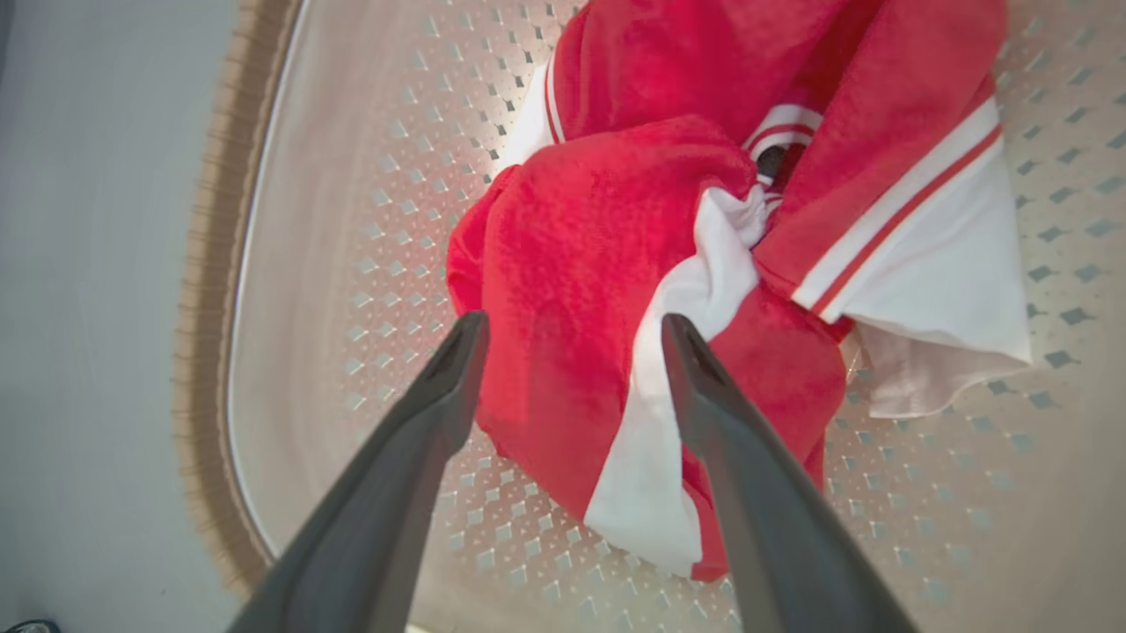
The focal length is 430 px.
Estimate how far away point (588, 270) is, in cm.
15.6
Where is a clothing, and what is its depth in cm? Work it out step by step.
Position in the image: (639, 225)
Opposite edges: (456, 304), (1019, 262)
Span in pixels = √((1019 - 456)² + (304 - 262)²) = 565 px
Physical span ≈ 20.1 cm
Depth = focal length · physical span / span in pixels = 430 · 20.1 / 565 = 15.3 cm
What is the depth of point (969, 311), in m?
0.136
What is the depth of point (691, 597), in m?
0.157
